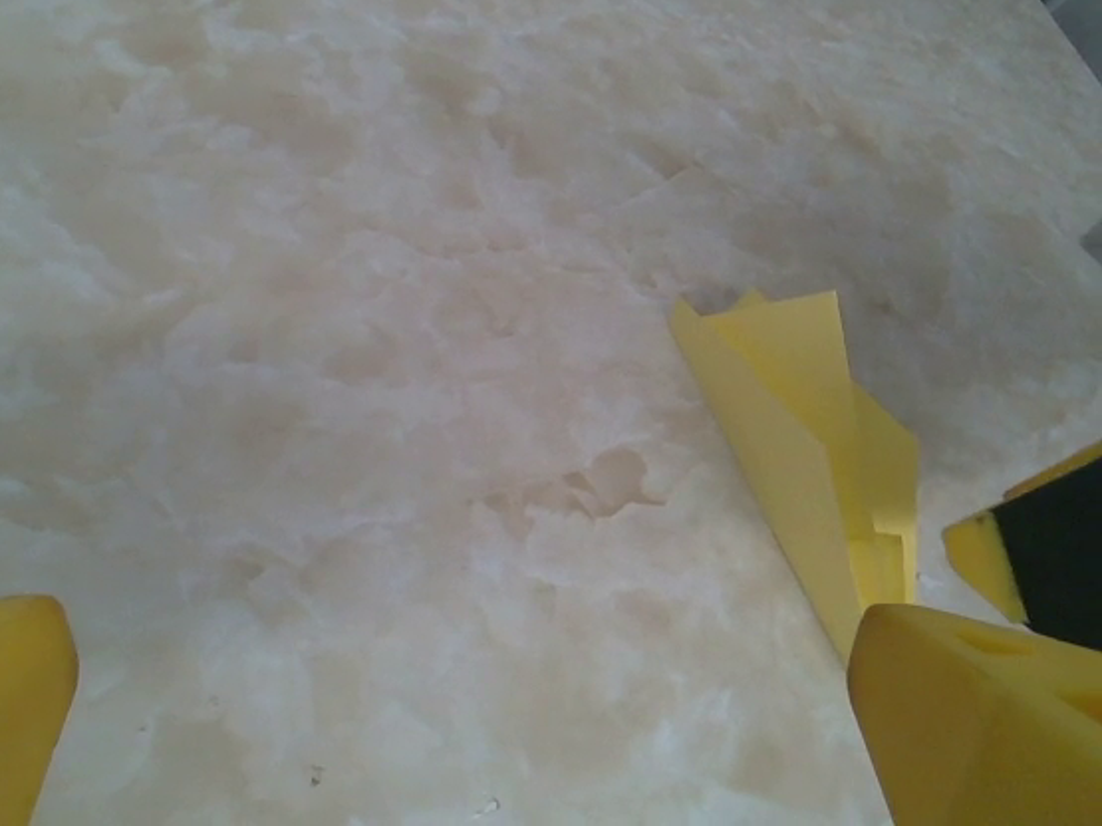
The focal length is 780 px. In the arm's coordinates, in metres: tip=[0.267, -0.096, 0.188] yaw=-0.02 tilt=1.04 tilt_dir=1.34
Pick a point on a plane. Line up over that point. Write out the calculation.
Plane: at (807, 439)
Spot straight below the gripper: (263, 749)
Gap right in the picture ≈ 0.194 m
Gap up in the picture ≈ 0.115 m
Picture right, in the arm's axes = (cos(yaw), sin(yaw)) = (cos(-0.02), sin(-0.02)) = (1.000, -0.020)
Picture up, in the arm's axes = (-sin(yaw), cos(yaw)) = (0.020, 1.000)
Move = gap right · picture right + gap up · picture up = 0.194 · (1.000, -0.020) + 0.115 · (0.020, 1.000) = (0.196, 0.111) m
Goal = tip + move = (0.267, -0.096) + (0.196, 0.111) = (0.463, 0.015) m
Length of the move = √(0.196² + 0.111²) = 0.225 m
Lined up already (within 0.02 m)? 0.225 ≥ 0.02, so no
